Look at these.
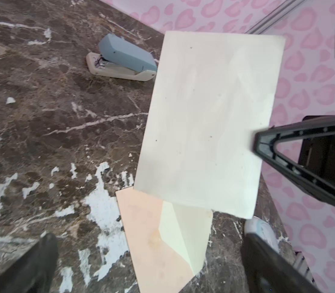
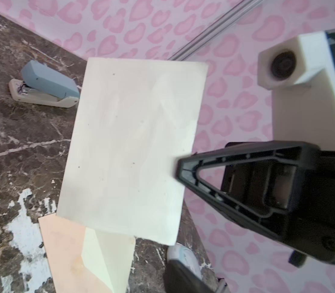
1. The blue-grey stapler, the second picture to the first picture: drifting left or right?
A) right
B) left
A)
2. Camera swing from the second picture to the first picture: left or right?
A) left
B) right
A)
